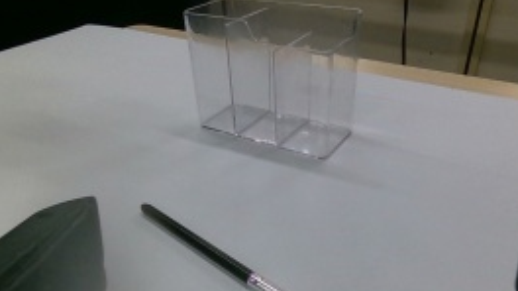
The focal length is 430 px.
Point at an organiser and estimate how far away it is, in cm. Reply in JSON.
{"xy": [277, 75], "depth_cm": 31.1}
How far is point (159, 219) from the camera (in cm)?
27.2
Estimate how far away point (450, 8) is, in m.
1.353
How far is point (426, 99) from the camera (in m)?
0.415
